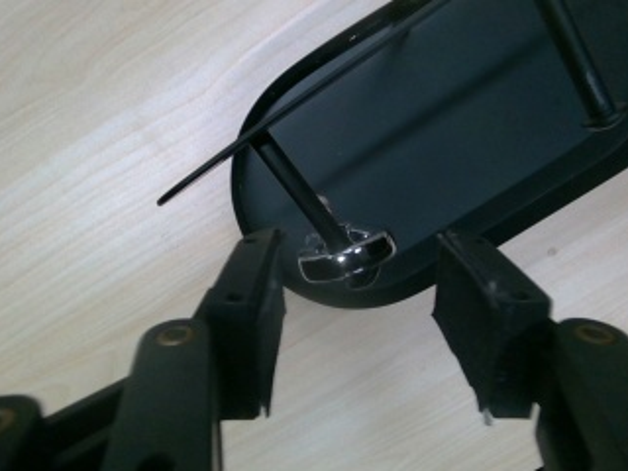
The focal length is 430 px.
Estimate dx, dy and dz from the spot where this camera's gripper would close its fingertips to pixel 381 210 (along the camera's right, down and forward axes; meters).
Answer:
(0.033, -0.024, 0.164)

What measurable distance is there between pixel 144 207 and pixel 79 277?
0.065 m

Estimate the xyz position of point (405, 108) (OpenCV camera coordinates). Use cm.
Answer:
(5.7, -7.9, 26.3)

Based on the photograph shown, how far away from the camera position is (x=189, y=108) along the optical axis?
0.260m

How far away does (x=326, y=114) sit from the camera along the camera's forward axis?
0.262 m

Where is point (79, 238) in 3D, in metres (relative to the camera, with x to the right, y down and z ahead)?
(-0.150, 0.002, 0.273)

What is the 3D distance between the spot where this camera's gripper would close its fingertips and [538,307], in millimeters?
50

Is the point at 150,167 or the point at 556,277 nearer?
the point at 150,167

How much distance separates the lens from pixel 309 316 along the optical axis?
290mm

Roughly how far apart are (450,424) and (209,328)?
29.5 cm

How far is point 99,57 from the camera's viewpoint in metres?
0.251

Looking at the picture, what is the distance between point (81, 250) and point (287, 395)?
169mm

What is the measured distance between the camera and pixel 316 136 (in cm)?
26.5

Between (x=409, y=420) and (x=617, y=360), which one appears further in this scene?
(x=409, y=420)

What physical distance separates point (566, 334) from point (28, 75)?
299mm

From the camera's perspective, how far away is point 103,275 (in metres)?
0.278

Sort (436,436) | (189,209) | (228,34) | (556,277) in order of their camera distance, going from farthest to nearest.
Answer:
1. (436,436)
2. (556,277)
3. (189,209)
4. (228,34)

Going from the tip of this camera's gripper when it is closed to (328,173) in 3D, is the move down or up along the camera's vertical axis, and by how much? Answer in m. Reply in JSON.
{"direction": "up", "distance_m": 0.047}

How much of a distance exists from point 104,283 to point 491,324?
26.6 cm

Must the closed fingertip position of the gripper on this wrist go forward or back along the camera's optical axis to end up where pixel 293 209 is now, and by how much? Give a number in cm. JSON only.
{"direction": "forward", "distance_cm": 16.1}

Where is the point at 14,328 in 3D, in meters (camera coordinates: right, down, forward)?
(-0.199, 0.062, 0.283)

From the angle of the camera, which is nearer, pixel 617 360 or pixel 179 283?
pixel 617 360

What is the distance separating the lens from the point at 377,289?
0.286 meters

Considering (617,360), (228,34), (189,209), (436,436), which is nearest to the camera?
(617,360)

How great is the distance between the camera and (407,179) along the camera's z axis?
27.3 cm

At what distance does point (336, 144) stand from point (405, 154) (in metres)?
0.044

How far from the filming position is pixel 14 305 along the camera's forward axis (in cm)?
28.0
